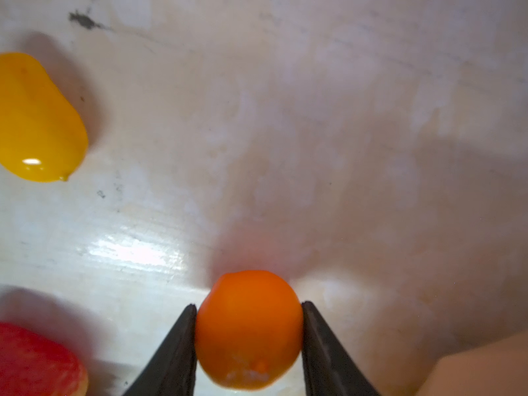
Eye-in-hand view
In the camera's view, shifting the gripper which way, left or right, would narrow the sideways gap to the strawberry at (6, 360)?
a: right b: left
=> b
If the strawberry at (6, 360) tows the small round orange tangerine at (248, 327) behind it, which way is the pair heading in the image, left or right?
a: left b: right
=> a
